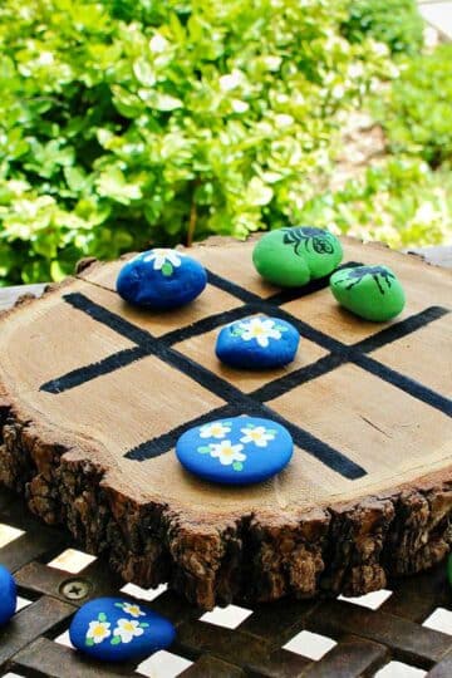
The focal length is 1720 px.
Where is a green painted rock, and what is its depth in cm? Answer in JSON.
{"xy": [296, 255], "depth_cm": 103.0}
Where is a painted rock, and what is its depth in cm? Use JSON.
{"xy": [235, 450], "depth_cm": 86.8}
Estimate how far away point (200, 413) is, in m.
0.92
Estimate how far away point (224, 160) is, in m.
1.34
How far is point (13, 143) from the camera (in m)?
1.32
